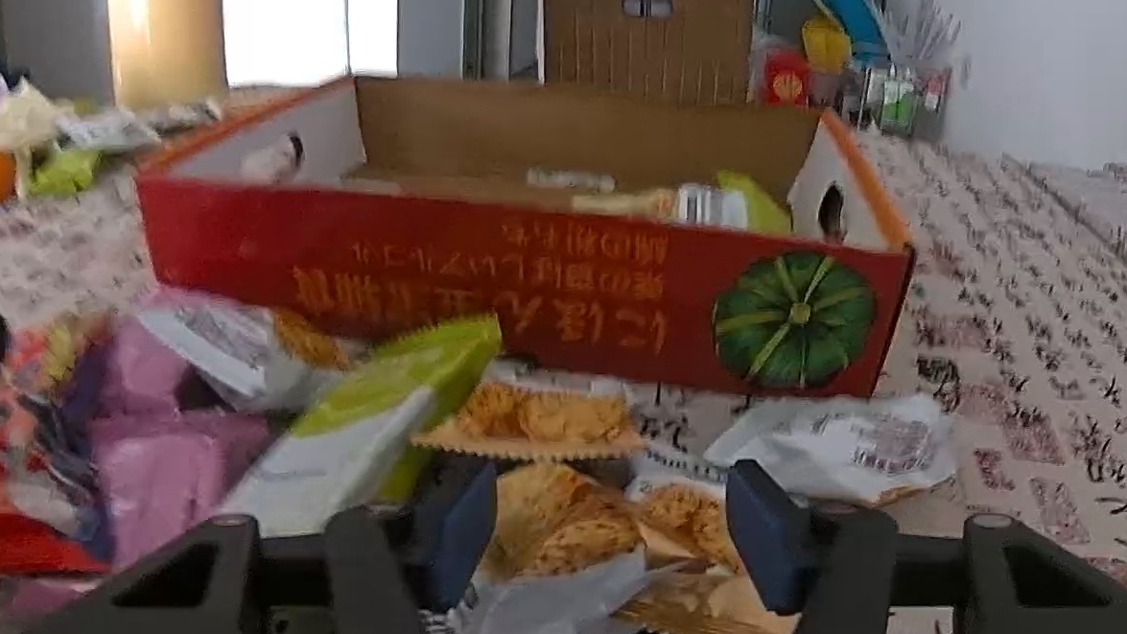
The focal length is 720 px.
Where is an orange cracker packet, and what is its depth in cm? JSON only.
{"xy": [506, 421], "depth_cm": 20.3}
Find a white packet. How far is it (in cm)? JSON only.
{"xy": [875, 452], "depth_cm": 20.2}
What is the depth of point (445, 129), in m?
0.46
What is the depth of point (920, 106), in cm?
191.2
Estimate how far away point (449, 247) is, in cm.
25.2
